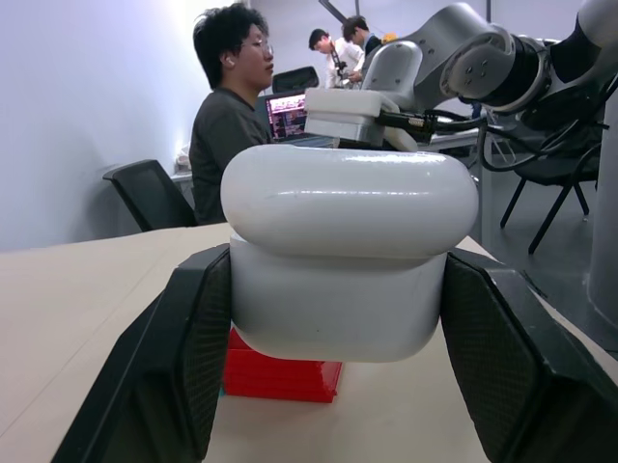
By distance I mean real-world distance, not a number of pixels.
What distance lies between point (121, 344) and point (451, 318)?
0.224 feet

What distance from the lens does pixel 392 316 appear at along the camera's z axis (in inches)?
3.35

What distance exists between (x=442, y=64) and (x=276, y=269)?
0.866 feet

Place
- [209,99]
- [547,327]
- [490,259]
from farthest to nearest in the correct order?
[209,99] > [490,259] > [547,327]

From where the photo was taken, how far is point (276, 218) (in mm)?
74

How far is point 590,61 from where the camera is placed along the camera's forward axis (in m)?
0.289

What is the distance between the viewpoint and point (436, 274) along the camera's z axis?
8.6 cm

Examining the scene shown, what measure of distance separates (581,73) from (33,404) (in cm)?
49.3

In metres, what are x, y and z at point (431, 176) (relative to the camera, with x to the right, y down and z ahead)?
(0.025, -0.011, 0.076)

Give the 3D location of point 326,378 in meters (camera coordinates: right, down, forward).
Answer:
(0.012, 0.091, 0.238)

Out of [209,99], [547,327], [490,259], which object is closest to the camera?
[547,327]

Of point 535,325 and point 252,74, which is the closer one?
point 535,325

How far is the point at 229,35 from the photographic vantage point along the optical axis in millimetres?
965

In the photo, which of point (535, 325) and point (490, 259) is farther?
point (490, 259)

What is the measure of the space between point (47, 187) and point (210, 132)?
0.388 metres

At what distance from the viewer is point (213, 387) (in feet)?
0.247

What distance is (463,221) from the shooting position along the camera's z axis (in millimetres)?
75

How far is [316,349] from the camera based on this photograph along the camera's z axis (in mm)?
88

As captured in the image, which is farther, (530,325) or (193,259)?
(193,259)

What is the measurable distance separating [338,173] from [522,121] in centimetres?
32.6

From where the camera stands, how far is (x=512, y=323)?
0.208ft

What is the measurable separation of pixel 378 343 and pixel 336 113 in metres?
0.187

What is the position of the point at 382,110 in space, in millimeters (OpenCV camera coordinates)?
(48, -80, 247)
